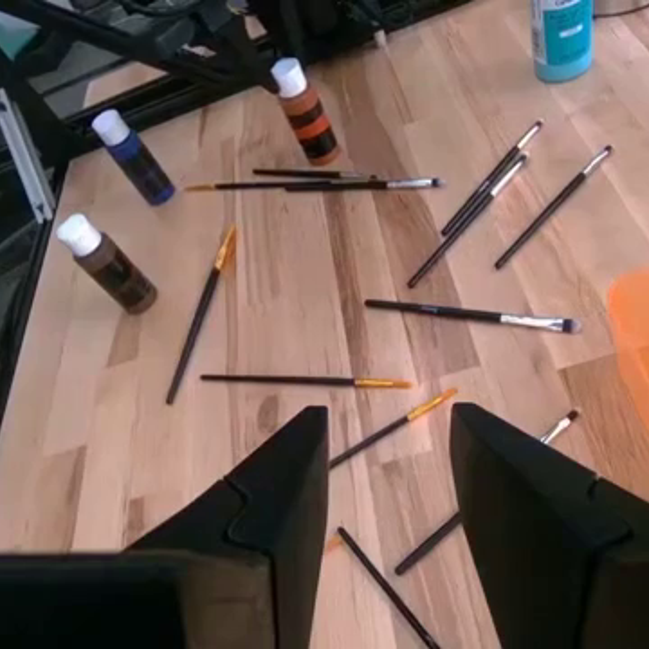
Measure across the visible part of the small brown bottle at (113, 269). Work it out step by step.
True span ≈ 10.0 cm
Endpoints: (65, 221), (149, 305)
Apparent span = √((149 − 65)² + (305 − 221)²) = 119 px
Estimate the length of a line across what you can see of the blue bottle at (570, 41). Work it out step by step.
True span ≈ 5.0 cm
Endpoints: (532, 41), (592, 41)
Apparent span = 592 − 532 = 60 px
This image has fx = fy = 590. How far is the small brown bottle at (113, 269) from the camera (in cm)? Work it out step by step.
Depth = focal length × true span ÷ apparent span = 590 × 10.0 ÷ 119 = 49.6 cm
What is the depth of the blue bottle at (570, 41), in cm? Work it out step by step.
Depth = focal length × true span ÷ apparent span = 590 × 5.0 ÷ 60 = 49.2 cm
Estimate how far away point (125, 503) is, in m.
0.415
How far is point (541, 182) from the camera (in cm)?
46.1
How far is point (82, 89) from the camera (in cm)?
83.0
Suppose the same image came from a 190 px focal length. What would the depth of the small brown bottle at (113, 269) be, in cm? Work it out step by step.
Depth = focal length × true span ÷ apparent span = 190 × 10.0 ÷ 119 = 16.0 cm
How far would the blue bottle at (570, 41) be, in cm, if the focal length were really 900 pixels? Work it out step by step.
Depth = focal length × true span ÷ apparent span = 900 × 5.0 ÷ 60 = 75.0 cm
